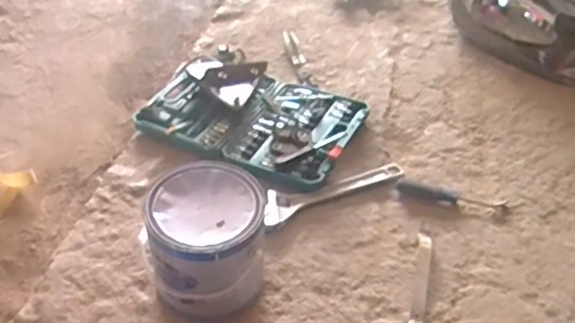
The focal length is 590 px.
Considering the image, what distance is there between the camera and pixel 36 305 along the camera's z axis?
31.85 inches

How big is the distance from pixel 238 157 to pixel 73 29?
0.740 m

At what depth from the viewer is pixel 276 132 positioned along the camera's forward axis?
3.555 feet

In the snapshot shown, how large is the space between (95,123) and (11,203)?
0.250 metres

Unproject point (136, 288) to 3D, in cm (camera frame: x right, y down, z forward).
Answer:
(-21.9, 18.5, 83.9)

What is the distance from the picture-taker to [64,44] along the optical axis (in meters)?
1.442

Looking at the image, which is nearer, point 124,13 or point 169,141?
point 169,141

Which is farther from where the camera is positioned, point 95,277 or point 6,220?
point 6,220

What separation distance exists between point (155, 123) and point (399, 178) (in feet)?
1.543

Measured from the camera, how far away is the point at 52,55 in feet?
4.578

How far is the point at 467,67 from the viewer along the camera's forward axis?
137.3cm

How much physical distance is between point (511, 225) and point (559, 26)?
622 millimetres

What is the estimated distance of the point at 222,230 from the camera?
0.726m

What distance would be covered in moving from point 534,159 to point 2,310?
3.097 feet

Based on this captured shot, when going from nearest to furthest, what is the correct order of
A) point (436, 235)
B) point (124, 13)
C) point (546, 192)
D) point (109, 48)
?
point (436, 235)
point (546, 192)
point (109, 48)
point (124, 13)

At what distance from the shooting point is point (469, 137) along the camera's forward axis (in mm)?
1162

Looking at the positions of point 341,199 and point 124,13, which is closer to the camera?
point 341,199

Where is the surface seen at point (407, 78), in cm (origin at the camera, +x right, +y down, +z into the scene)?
(26.2, -18.2, 130.6)

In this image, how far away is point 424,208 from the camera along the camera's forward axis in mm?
986

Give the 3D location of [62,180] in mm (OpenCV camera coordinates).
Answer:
(-413, 35, 1062)

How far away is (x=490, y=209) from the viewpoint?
3.272 feet

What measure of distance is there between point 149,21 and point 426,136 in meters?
0.832

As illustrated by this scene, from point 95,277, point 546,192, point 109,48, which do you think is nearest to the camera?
point 95,277
